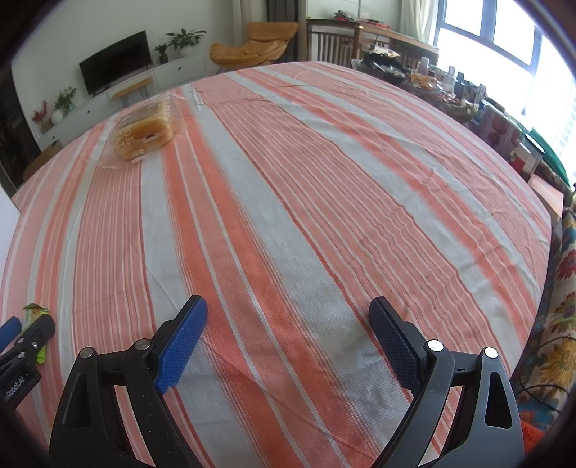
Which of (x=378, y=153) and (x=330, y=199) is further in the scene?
(x=378, y=153)

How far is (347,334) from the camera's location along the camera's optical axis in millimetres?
106

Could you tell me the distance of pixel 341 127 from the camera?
23.0 cm

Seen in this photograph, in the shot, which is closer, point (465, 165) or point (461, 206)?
point (461, 206)

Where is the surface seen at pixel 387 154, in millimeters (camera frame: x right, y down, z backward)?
(105, -86, -200)

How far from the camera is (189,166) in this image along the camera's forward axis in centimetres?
19.3

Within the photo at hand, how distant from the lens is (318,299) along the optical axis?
0.388 feet

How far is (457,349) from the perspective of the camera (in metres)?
0.092

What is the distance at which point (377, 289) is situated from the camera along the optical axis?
0.120 metres

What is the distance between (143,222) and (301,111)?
0.229 m

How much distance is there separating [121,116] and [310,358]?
1.820ft

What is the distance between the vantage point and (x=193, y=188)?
0.174 meters

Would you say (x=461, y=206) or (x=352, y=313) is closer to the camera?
(x=352, y=313)

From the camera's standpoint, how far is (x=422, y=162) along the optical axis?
195mm

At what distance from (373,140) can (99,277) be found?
0.950 feet

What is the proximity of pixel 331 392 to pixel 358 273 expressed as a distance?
7.0 cm

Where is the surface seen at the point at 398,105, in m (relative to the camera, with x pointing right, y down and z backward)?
(0.194, -0.228, -0.295)

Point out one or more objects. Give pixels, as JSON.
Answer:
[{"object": "packet", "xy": [34, 313]}]
